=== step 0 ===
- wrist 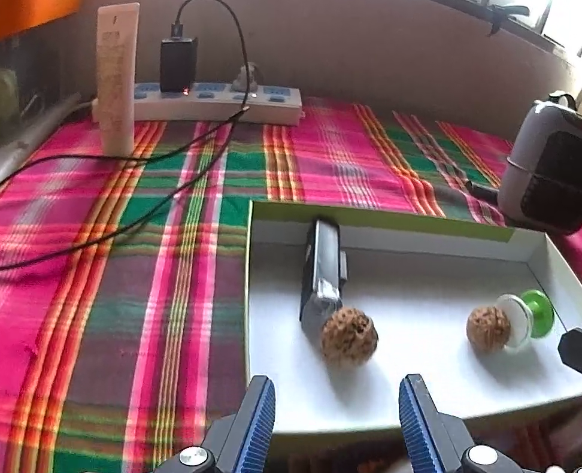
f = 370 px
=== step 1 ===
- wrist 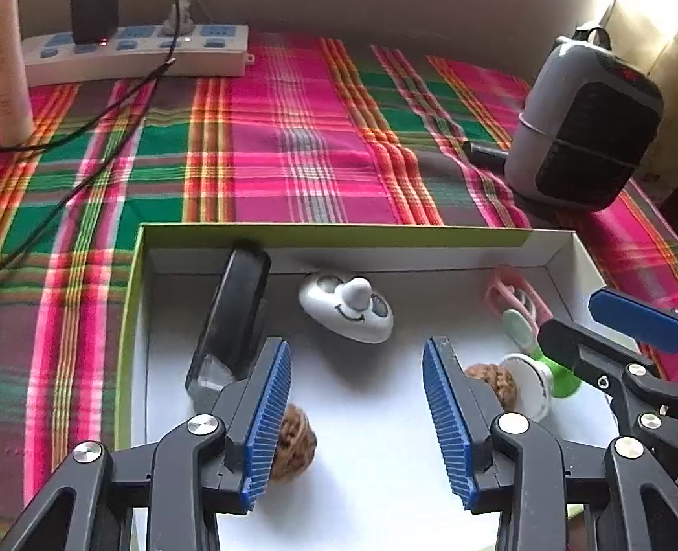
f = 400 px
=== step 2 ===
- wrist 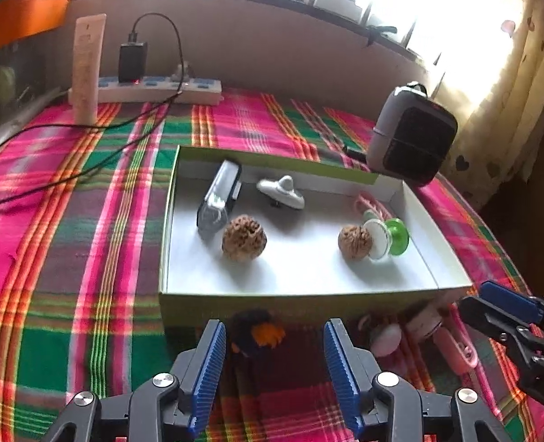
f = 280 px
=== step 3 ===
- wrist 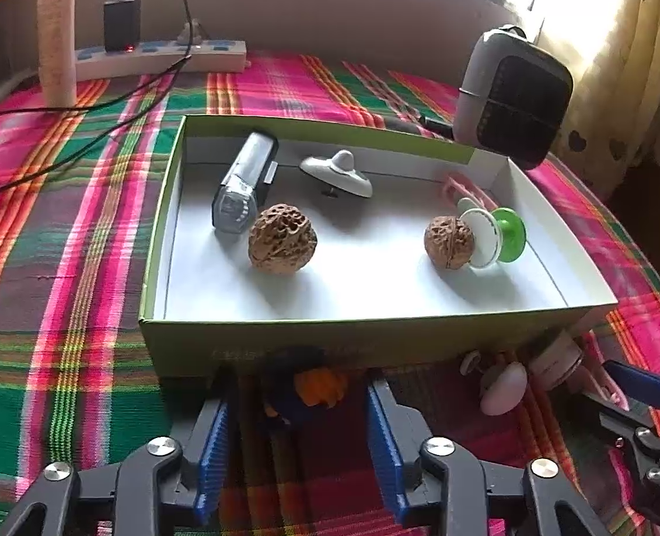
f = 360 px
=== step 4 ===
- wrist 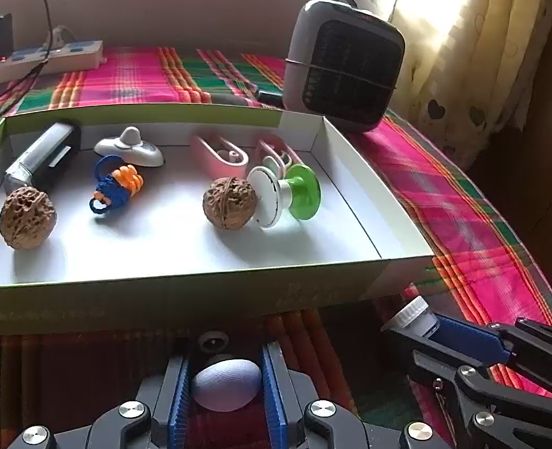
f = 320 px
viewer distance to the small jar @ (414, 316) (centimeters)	14
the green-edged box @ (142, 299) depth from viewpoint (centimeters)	10
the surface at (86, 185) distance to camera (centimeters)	17
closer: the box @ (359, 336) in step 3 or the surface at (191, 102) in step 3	box @ (359, 336) in step 3
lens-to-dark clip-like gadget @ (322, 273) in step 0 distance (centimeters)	20
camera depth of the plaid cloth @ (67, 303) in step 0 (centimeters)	19
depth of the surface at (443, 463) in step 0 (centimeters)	7
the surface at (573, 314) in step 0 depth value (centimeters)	21
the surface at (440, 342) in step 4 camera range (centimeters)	14
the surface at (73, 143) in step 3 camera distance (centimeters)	21
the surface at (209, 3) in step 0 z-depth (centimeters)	46
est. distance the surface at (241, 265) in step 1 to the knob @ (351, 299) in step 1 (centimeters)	5
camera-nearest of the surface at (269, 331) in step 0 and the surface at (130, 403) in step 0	surface at (130, 403) in step 0
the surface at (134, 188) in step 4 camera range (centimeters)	17
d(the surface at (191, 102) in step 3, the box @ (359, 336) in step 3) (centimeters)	26
